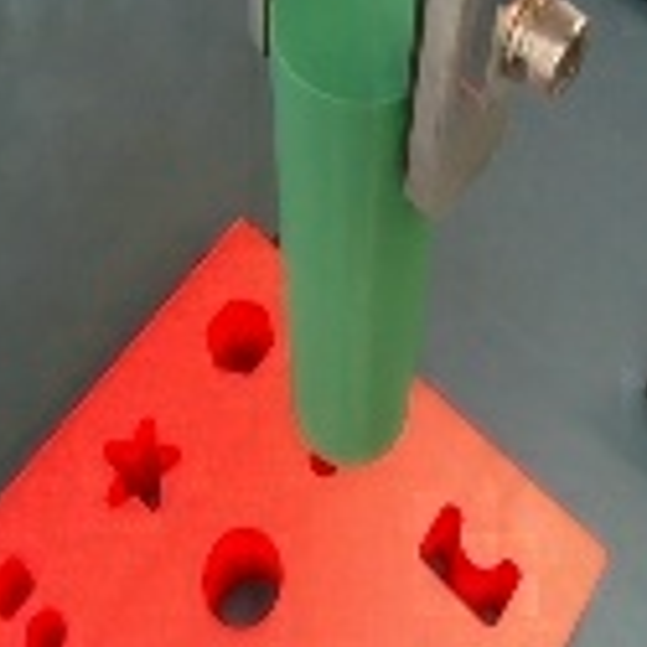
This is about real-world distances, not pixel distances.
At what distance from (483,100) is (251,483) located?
28.7 cm

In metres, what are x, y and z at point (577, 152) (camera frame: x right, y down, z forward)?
(0.169, -0.086, 0.538)

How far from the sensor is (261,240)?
0.45 m

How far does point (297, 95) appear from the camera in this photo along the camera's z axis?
13.5cm

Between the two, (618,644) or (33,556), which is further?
(618,644)

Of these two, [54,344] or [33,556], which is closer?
[33,556]

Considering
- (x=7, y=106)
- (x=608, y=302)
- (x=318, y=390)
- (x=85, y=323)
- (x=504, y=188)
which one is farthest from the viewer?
(x=504, y=188)

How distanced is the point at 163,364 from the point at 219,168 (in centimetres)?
10.5

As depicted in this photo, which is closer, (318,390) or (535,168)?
(318,390)

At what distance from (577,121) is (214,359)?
0.28 m

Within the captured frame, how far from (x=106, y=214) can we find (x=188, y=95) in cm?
7.1

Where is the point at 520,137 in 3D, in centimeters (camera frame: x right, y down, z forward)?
(13.3, -9.5, 54.4)

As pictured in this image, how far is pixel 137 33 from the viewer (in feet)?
1.45

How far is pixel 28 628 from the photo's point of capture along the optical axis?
363mm

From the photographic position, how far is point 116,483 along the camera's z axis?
393mm

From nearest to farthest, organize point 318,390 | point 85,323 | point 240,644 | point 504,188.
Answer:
point 318,390, point 240,644, point 85,323, point 504,188

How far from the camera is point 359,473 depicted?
39.4 centimetres

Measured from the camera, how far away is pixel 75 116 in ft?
1.40

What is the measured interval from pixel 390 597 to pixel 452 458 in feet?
0.20

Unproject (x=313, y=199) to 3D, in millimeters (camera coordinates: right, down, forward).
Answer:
(-2, -17, 148)

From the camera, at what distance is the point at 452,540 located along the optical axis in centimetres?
39.1

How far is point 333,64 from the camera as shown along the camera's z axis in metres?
0.13

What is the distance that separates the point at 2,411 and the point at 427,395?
0.22 metres
